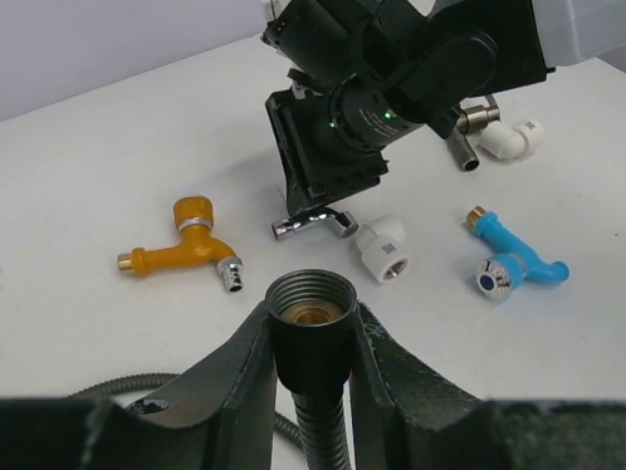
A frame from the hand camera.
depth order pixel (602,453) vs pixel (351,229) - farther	Pixel (351,229)
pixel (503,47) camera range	26.0 centimeters
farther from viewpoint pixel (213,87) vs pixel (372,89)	Pixel (213,87)
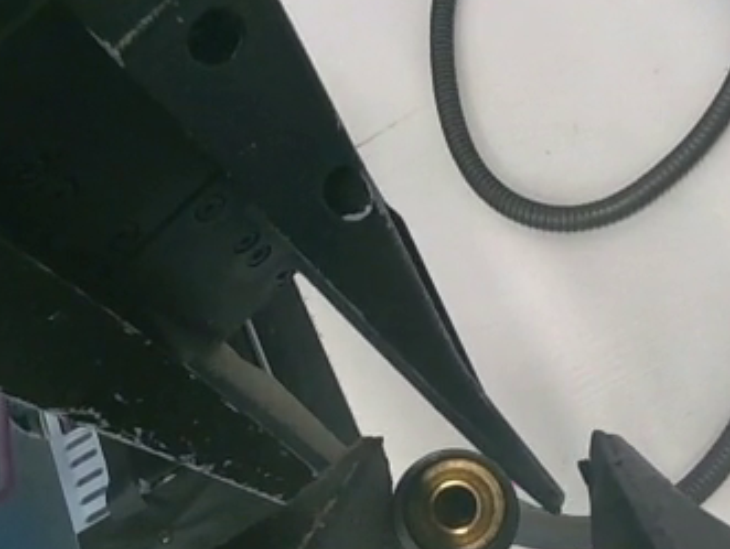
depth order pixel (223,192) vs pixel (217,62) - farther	Pixel (223,192)
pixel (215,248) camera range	16.9 centimeters
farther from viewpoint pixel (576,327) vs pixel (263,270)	Pixel (576,327)
